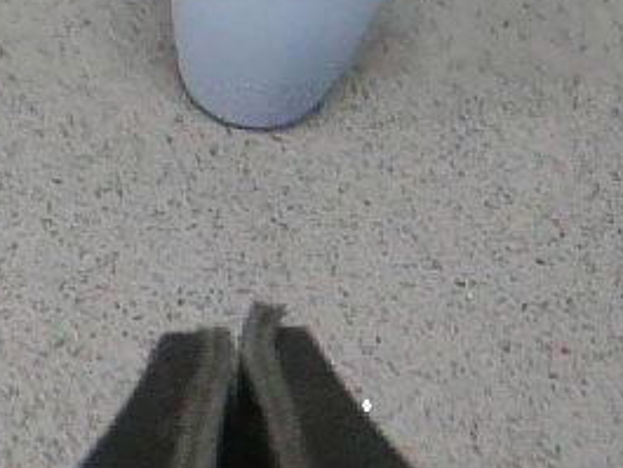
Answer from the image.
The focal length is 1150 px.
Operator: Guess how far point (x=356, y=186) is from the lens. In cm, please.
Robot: Estimated at 39.9 centimeters.
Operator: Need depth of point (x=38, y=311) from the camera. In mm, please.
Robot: Approximately 346 millimeters.
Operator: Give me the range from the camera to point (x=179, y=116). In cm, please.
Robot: I'd say 40.3 centimeters.
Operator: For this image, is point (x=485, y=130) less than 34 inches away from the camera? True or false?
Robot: True
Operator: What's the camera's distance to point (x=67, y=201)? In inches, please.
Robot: Roughly 14.6 inches from the viewpoint.
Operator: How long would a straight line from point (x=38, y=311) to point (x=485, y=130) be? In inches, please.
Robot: Best guess: 7.0 inches.
